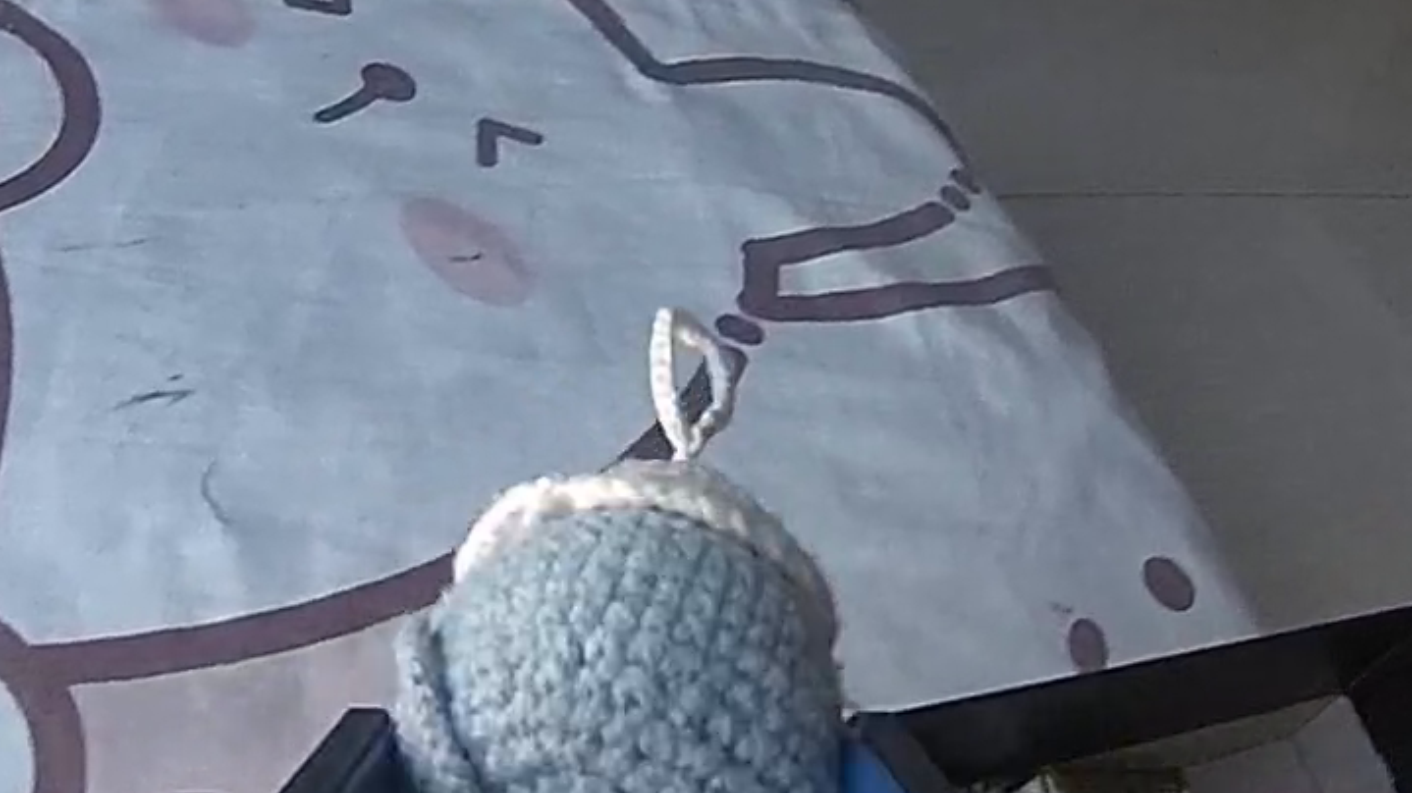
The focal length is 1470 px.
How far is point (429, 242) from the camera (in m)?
0.424
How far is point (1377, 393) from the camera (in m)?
0.798
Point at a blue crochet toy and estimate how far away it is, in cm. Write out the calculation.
Position in the image: (619, 695)
Edge pixels: (398, 692), (837, 772)
Size in the image = sqrt((837 - 398)^2 + (772 - 692)^2) = 446 px
Real size ≈ 4.3 cm
Depth = focal length * real size / size in the image = 1470 * 4.3 / 446 = 14.2 cm
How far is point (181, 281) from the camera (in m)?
0.391
